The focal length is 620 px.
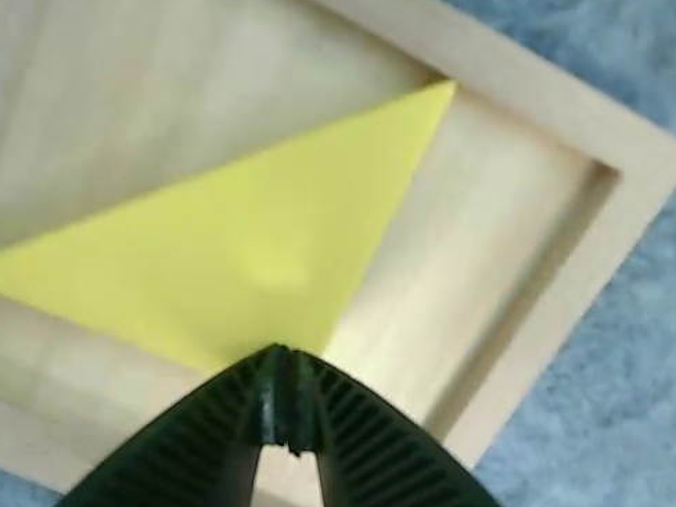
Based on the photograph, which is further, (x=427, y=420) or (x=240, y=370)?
(x=427, y=420)

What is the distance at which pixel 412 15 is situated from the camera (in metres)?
0.105

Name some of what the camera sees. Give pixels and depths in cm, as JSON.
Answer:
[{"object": "yellow triangle", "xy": [233, 248], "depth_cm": 11.6}, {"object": "wooden tray", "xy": [557, 262], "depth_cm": 12.0}]

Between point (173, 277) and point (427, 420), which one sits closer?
point (173, 277)

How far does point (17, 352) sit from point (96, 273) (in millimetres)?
32

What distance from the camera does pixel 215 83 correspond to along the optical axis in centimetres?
11.4

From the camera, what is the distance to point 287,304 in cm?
12.0

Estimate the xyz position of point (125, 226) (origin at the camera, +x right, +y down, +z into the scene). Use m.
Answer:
(-0.039, -0.005, 0.113)

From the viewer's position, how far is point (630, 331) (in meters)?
0.132

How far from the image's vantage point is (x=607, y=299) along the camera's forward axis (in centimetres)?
13.0

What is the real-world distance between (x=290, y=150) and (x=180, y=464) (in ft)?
0.181

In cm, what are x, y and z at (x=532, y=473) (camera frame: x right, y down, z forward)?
(4.4, 5.0, 14.3)

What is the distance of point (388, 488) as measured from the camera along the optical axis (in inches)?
3.44

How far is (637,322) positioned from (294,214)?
0.076 meters

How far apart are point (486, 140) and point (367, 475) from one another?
0.064 metres

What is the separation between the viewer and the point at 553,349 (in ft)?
0.408

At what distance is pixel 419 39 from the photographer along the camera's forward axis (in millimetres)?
106
